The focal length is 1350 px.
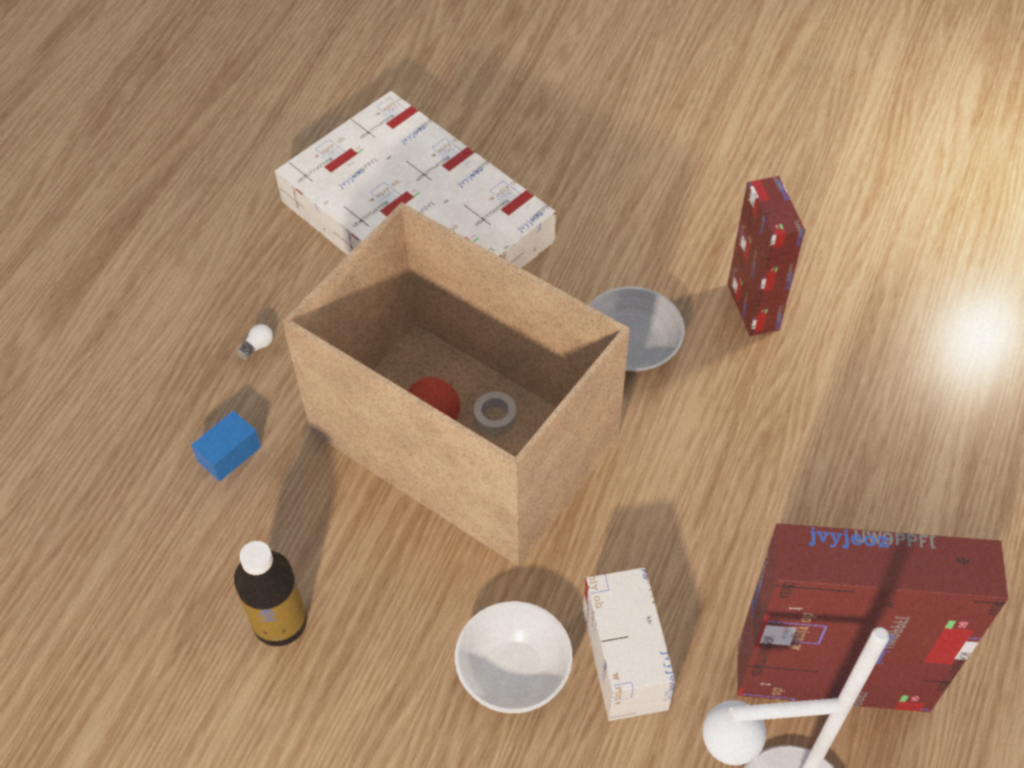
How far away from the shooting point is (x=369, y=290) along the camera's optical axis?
1.521m

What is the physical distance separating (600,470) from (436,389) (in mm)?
210

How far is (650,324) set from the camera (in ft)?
5.454

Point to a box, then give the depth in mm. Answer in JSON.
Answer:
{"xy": [415, 175], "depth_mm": 1731}

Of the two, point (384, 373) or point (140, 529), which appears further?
point (384, 373)

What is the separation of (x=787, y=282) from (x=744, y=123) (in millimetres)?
367

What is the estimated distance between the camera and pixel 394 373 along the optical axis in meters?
1.629

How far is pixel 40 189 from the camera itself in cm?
180.6

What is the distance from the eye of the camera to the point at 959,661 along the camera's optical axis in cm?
127.7

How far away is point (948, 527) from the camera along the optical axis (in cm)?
150.7

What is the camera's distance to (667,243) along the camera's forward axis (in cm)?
174.1

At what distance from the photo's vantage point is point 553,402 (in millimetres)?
1595

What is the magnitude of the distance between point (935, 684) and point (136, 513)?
34.56 inches

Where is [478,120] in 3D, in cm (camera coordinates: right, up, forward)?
(-4.6, 36.4, 186.8)

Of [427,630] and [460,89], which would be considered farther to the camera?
[460,89]

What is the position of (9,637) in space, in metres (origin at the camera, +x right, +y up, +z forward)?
(-0.538, -0.272, 1.447)

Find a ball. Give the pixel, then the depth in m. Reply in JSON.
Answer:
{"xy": [733, 735], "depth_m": 1.111}

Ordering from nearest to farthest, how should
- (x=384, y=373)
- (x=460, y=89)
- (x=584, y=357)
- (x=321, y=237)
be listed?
1. (x=584, y=357)
2. (x=384, y=373)
3. (x=321, y=237)
4. (x=460, y=89)

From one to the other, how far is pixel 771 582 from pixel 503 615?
13.03 inches
